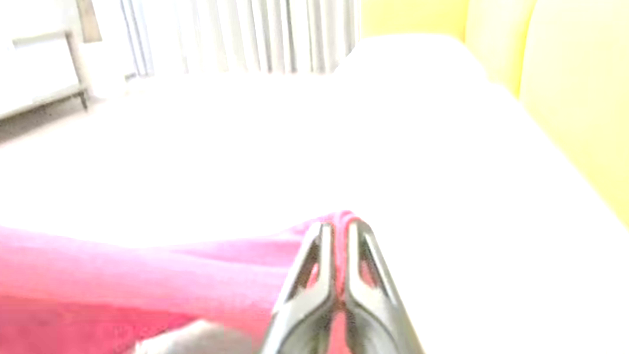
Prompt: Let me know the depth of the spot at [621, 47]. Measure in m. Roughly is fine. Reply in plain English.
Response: It's 0.64 m away.

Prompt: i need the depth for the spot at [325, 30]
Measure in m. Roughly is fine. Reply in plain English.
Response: Close to 3.36 m.

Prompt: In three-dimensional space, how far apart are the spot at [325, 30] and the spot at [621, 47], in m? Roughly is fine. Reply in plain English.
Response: Roughly 2.90 m in a straight line.

